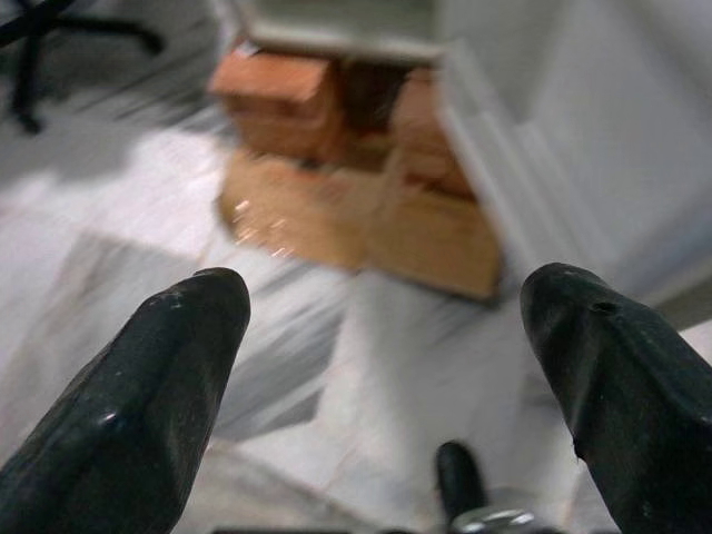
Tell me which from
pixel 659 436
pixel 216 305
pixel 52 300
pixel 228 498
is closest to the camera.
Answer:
pixel 659 436

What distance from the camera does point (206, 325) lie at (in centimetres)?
7.7

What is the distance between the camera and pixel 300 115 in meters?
0.798

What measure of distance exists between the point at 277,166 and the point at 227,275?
85.8cm

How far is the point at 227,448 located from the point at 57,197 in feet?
2.230

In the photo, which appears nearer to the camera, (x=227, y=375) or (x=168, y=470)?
(x=168, y=470)

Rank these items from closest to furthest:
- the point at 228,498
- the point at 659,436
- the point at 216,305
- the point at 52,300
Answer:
the point at 659,436
the point at 216,305
the point at 228,498
the point at 52,300

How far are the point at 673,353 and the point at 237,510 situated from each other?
77.0cm

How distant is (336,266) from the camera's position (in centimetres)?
84.0

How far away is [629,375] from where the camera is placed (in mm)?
66

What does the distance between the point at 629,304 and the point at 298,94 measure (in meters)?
0.779

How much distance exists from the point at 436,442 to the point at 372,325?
0.711 ft

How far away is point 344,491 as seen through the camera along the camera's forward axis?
692 mm

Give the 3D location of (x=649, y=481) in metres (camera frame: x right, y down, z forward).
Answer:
(0.040, 0.030, 0.063)

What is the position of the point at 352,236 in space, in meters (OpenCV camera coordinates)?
(-0.014, -0.061, 0.854)

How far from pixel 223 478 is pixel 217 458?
3.2 cm

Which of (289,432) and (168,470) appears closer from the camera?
(168,470)

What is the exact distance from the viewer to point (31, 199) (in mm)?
991

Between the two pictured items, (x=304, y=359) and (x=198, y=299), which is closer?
(x=198, y=299)

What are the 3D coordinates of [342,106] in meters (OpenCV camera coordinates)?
(-0.034, -0.317, 0.880)

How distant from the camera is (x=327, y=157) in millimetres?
894

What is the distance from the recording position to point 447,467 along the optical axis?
0.664 metres

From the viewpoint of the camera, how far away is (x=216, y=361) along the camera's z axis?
0.270 ft
